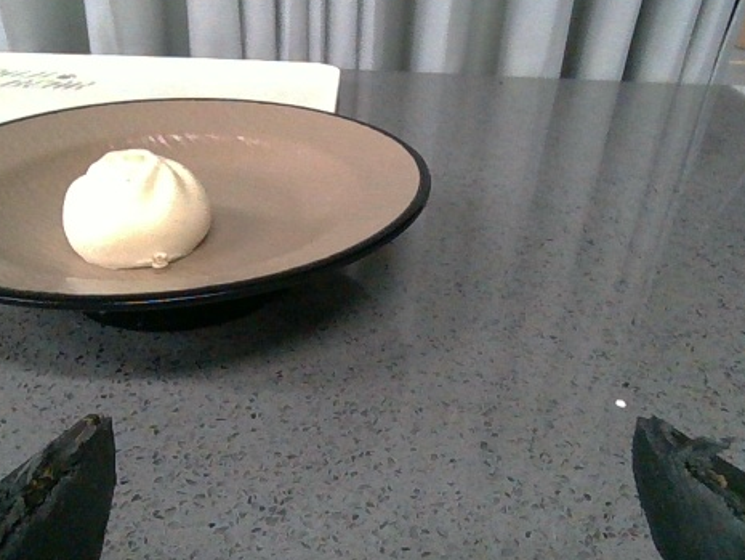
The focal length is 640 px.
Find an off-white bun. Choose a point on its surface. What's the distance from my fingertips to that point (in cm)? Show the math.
Where the fingertips would meet: pixel (358, 435), depth ≈ 10.0 cm
Off-white bun: pixel (135, 212), depth ≈ 23.6 cm
Forward = object depth - fingertip depth = 23.6 - 10.0 = 13.6 cm
Right of the fingertips ≈ -7.2 cm
Down from the fingertips ≈ -5.2 cm
Total distance = sqrt(forward^2 + right^2 + down^2) = sqrt(13.6^2 + (-7.2)^2 + (-5.2)^2) = 16.2 cm
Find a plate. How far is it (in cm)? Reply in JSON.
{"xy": [313, 188], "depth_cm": 31.0}
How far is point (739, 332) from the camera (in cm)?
26.0
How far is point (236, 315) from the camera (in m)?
0.267
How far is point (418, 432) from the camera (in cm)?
20.7
